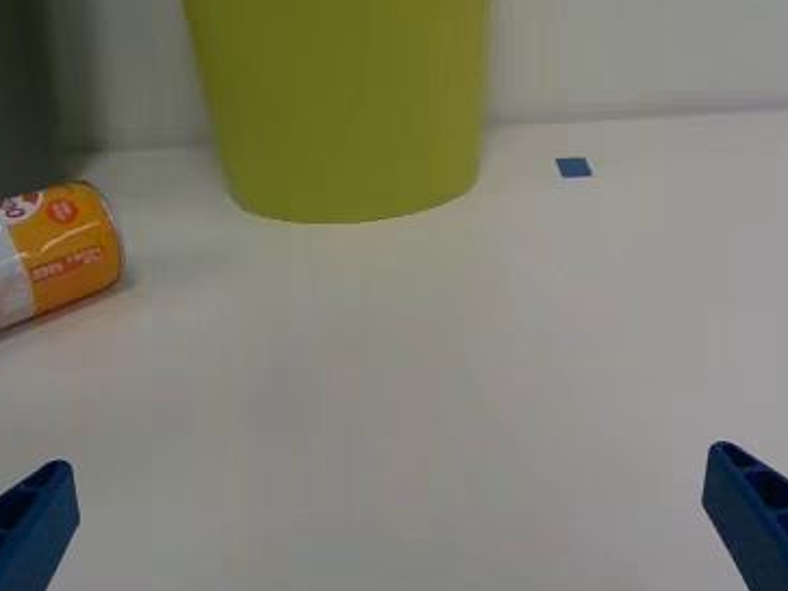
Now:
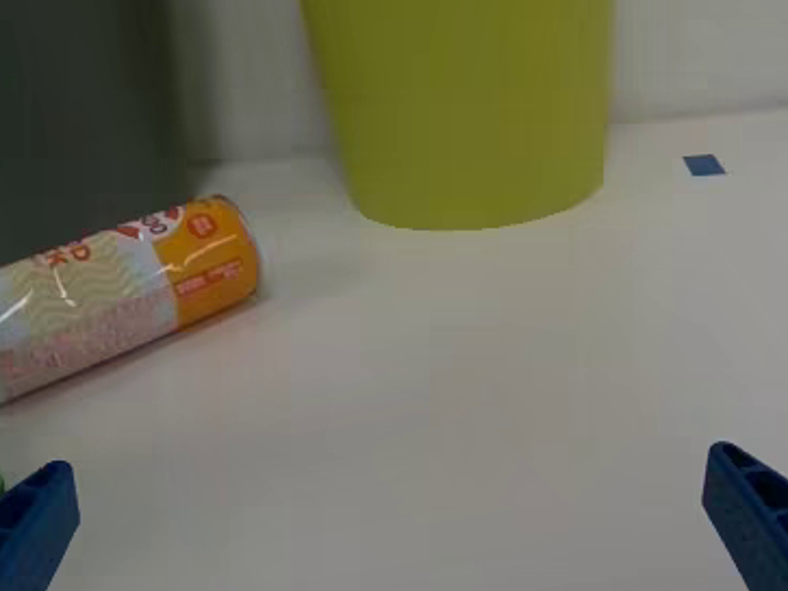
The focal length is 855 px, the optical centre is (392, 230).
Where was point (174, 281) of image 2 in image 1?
[30, 267]
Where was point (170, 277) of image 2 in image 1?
[26, 262]
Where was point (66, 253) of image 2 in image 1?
out of view
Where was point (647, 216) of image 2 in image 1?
[515, 214]
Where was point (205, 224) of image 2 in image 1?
[65, 210]
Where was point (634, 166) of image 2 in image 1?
[509, 166]
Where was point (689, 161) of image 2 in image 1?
[560, 163]
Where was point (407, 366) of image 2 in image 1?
[265, 355]
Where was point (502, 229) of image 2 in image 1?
[374, 223]
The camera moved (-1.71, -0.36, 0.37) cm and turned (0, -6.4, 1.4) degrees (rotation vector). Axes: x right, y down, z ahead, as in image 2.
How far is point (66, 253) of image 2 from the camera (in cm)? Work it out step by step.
Same point in image 1: out of view, so can't triangulate
Estimated depth: about 36.0 cm
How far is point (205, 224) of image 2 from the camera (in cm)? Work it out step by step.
Same point in image 1: (65, 210)
Lens distortion: small
With the camera's turn undone = (65, 210) rotated by (0, 6.4, -1.4) degrees = (170, 217)
Disparity in x = 170 - 205 = -35 px
Pixels from centre = 170 - 392 = -222 px
Depth = (focal length * move right - pixels from centre * move ahead) / disparity = (855 * (-1.71) - (-222) * 0.37) / (-35) = (-1462.05 - (-82.14)) / (-35) = -1379.91 / (-35) = 39.4 cm
